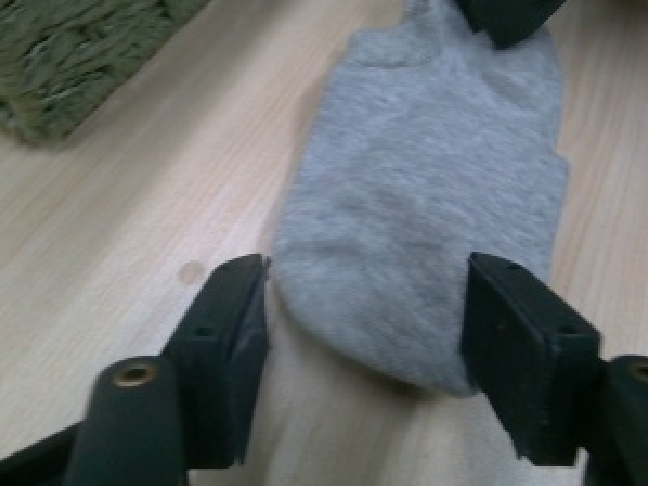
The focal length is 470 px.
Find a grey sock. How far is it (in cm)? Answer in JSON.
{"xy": [430, 181], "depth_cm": 12.4}
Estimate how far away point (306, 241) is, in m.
0.116
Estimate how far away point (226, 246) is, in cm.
12.0
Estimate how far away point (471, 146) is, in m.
0.136
